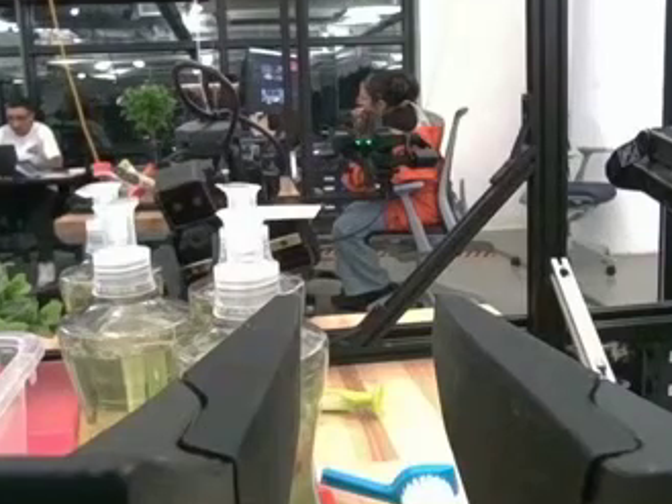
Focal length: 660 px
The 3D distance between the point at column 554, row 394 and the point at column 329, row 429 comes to 55.0 centimeters.
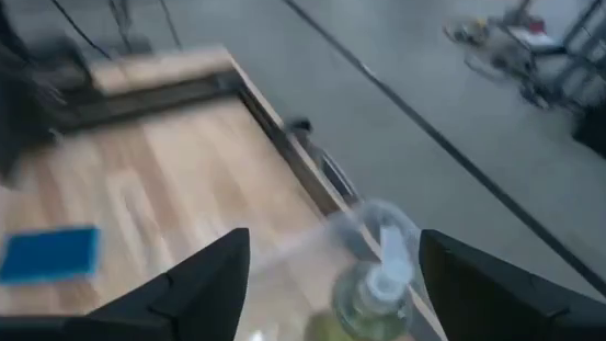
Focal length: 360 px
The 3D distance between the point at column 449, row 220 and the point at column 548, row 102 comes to 156.3 centimeters.
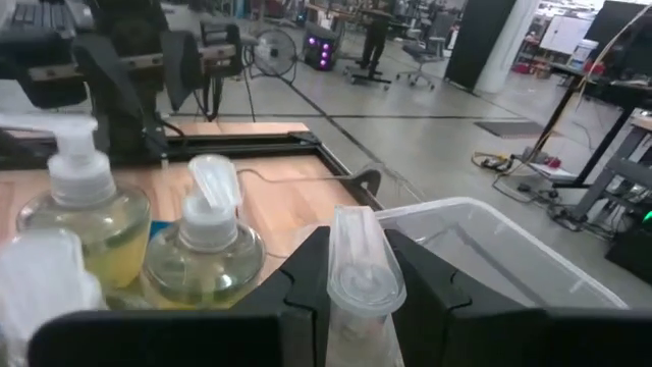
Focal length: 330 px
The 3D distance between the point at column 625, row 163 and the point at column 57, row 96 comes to 318.2 centimeters.
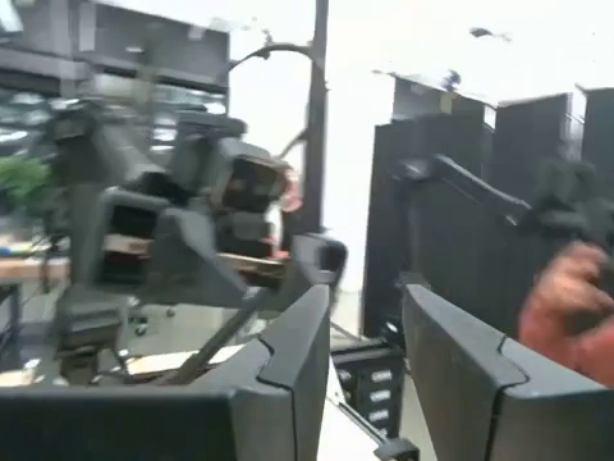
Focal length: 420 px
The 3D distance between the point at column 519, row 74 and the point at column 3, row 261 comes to 354.0 centimeters.
